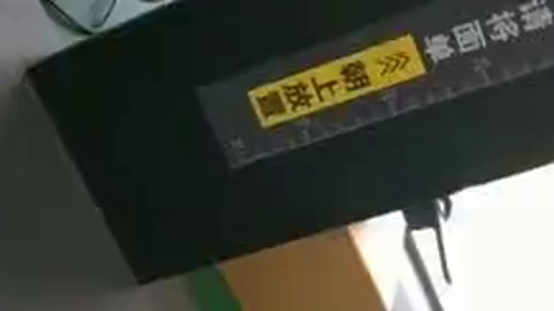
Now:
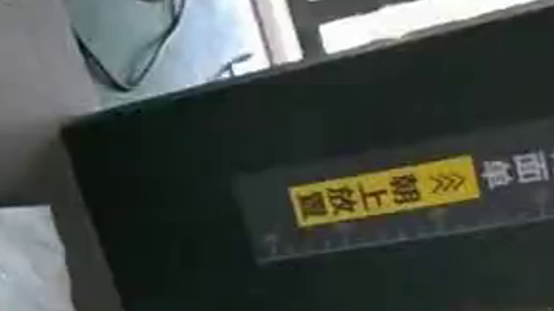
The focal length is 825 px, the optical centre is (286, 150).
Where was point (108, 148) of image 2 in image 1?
[74, 80]
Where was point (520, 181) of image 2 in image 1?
[461, 51]
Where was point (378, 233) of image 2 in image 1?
[336, 122]
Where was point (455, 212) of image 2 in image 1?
[404, 91]
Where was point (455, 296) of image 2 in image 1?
[419, 173]
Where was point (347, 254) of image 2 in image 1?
[311, 147]
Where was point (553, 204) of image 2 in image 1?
[494, 69]
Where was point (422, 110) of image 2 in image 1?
out of view
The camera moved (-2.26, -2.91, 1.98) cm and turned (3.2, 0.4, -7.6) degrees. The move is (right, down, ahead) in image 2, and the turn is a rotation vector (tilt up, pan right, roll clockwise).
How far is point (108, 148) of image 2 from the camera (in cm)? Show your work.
Match in image 1: (74, 80)
Lens distortion: small
With the camera's turn undone = (74, 80) rotated by (-3.2, -0.4, 7.6) degrees = (77, 98)
Disparity in y = 98 - 148 = -50 px
Pixels from centre = 98 - 150 = -52 px
Depth = (focal length * move down - pixels from centre * move ahead) / disparity = (825 * (-2.91) - (-52) * 1.98) / (-50) = (-2400.75 - (-102.96)) / (-50) = -2297.79 / (-50) = 46.0 cm
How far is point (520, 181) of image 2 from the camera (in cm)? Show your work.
Match in image 1: (461, 51)
Lens distortion: small
With the camera's turn undone = (461, 51) rotated by (-3.2, -0.4, 7.6) degrees = (463, 121)
Disparity in y = 121 - 181 = -60 px
Pixels from centre = 121 - 150 = -29 px
Depth = (focal length * move down - pixels from centre * move ahead) / disparity = (825 * (-2.91) - (-29) * 1.98) / (-60) = (-2400.75 - (-57.42)) / (-60) = -2343.33 / (-60) = 39.1 cm
